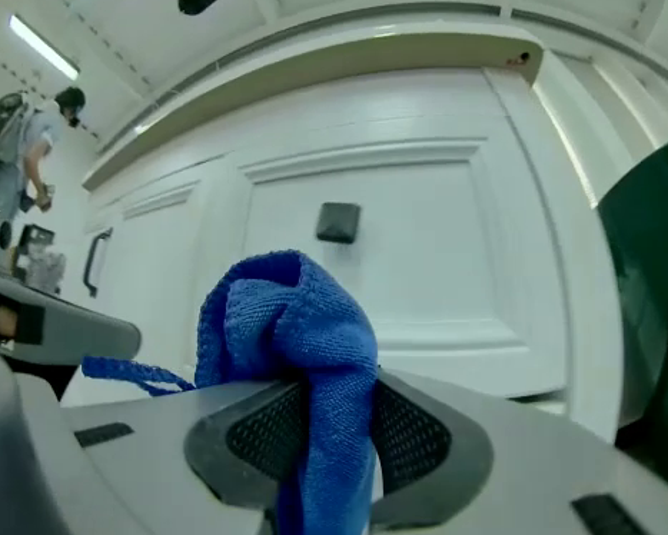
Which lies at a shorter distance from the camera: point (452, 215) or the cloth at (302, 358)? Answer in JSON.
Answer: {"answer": "cloth at (302, 358)"}
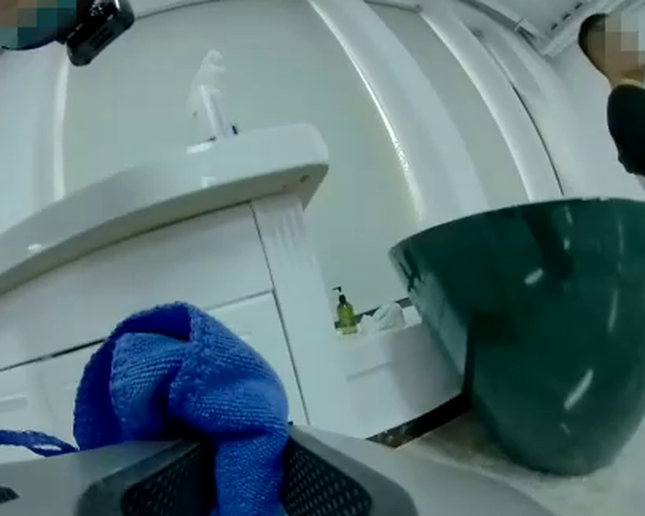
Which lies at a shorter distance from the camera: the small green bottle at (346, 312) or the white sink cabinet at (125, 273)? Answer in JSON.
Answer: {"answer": "white sink cabinet"}
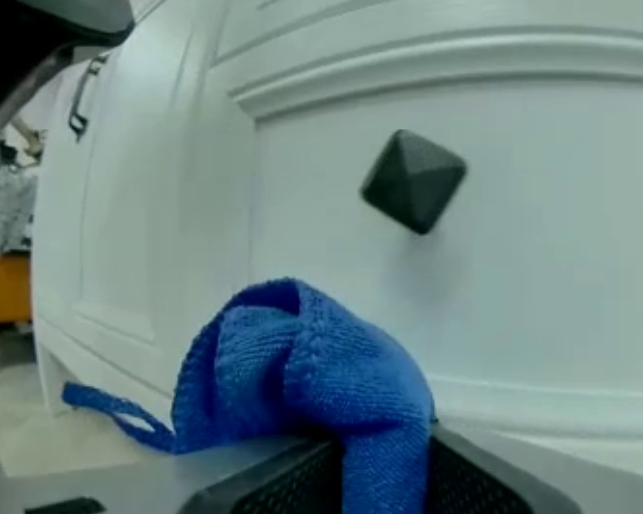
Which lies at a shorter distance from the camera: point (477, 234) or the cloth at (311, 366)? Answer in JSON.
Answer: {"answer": "cloth at (311, 366)"}
